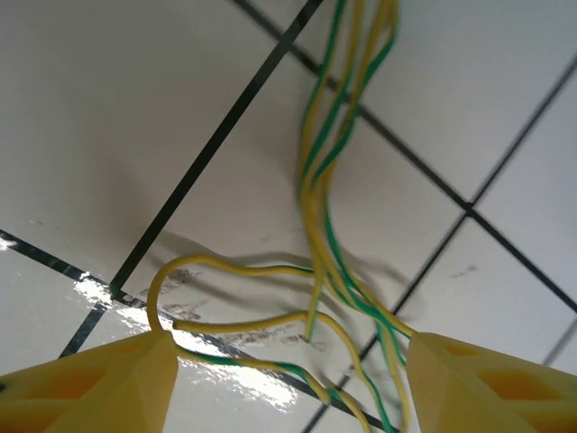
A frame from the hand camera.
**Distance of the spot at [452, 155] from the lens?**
Roughly 14.1 cm

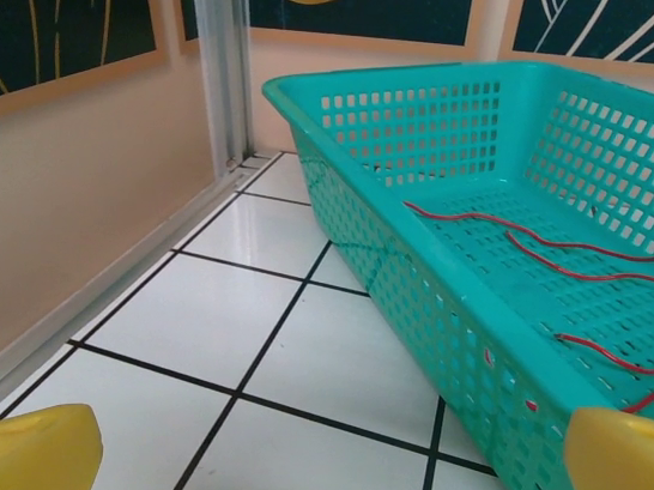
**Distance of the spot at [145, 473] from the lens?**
Roughly 20.1 cm

